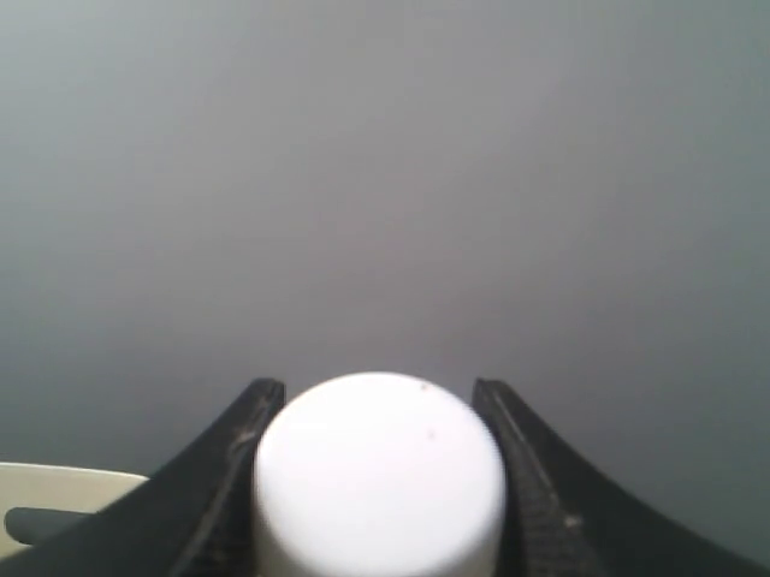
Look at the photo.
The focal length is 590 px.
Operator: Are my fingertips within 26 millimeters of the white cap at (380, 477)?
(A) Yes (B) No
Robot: B
